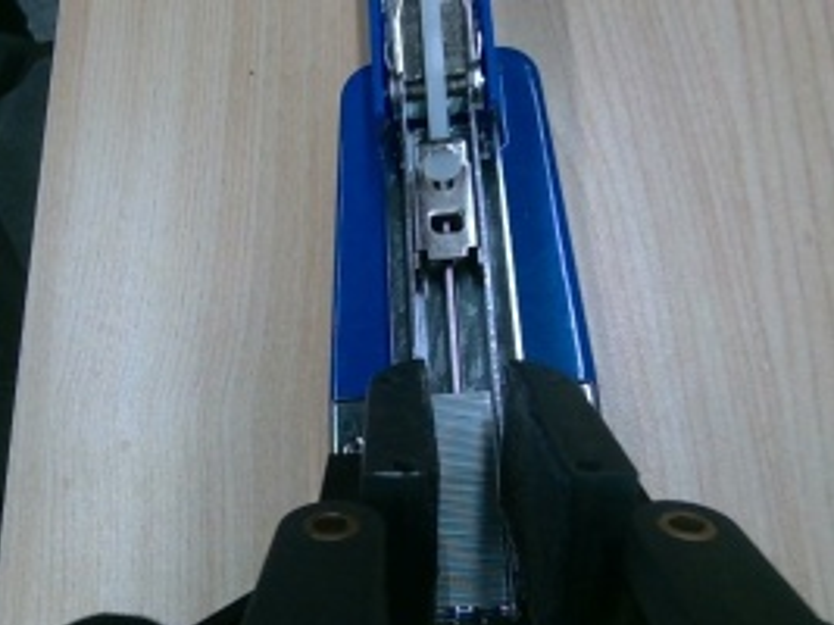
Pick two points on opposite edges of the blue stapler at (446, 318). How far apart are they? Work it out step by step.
Actual size ≈ 5.3 cm
Opposite edges: (335, 318), (582, 318)
Apparent size = 582 − 335 = 247 px
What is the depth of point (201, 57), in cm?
18.4
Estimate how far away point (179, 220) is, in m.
0.17
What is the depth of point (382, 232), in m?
0.15
